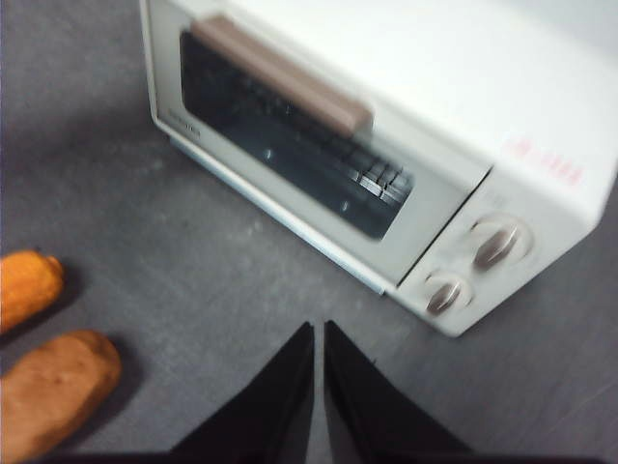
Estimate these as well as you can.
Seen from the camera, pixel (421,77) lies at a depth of 27.1 centimeters.
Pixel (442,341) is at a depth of 39.9 centimeters.
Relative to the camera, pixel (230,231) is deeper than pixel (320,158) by 8.0 centimeters.
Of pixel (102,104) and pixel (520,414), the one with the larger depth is pixel (102,104).
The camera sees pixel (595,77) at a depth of 32.0 centimeters.
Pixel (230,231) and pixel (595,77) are 32.2 centimeters apart.
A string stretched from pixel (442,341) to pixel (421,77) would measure 24.0 centimeters.
